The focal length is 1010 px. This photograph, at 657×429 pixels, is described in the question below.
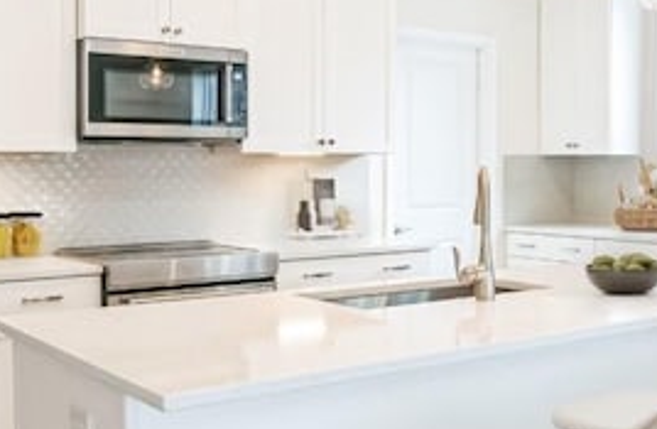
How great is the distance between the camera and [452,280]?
3.44 meters

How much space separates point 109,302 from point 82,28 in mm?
1161

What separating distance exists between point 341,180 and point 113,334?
315 cm

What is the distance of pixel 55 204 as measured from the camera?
4.73 m

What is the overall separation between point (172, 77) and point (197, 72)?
0.40 ft

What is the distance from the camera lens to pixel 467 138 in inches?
244

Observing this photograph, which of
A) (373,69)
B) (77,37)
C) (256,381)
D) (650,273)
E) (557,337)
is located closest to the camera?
(256,381)

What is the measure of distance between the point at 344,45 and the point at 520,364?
2.82 meters

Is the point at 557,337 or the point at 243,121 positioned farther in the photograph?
the point at 243,121

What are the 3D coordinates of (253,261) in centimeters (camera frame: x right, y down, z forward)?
(-31, 20, 446)

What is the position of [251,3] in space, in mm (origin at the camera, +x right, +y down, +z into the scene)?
(-348, -985, 4830)

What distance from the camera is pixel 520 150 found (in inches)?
249

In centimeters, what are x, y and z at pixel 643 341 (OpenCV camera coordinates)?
(94, 38, 291)

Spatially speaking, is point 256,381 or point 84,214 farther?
point 84,214

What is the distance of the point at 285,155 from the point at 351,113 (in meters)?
0.41

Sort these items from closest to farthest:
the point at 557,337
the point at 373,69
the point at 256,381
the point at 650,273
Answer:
the point at 256,381 < the point at 557,337 < the point at 650,273 < the point at 373,69

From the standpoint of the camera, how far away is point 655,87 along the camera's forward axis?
19.4 ft

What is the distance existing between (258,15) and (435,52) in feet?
5.03

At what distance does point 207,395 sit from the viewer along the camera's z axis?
189 centimetres

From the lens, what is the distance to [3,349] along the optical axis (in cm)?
403

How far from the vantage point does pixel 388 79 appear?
5294 millimetres

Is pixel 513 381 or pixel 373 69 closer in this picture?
pixel 513 381

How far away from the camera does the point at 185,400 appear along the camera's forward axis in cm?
187
